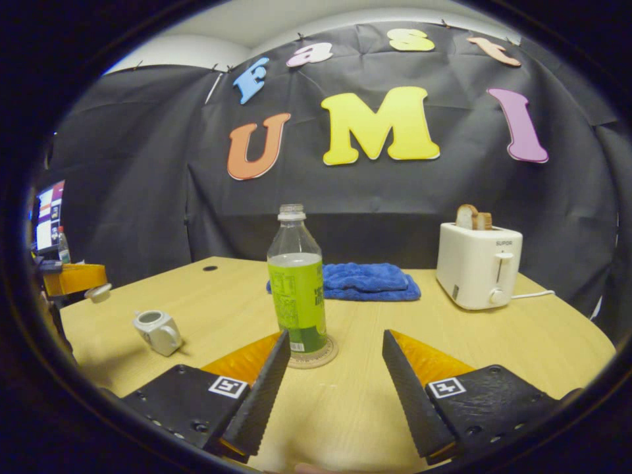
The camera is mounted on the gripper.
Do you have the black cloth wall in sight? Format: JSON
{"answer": true}

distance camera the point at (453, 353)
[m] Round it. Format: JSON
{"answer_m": 0.20}

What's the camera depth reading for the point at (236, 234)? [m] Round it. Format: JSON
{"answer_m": 0.86}

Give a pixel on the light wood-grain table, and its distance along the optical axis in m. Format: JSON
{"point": [344, 395], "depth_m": 0.17}

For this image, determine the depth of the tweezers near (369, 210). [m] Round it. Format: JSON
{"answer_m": null}

